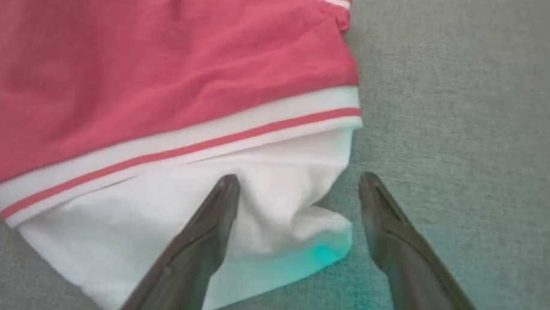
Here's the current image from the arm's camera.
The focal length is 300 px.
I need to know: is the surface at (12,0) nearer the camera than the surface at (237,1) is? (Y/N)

Y

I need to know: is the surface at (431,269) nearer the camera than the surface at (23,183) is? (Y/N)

Y

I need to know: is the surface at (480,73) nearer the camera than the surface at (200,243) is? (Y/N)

N

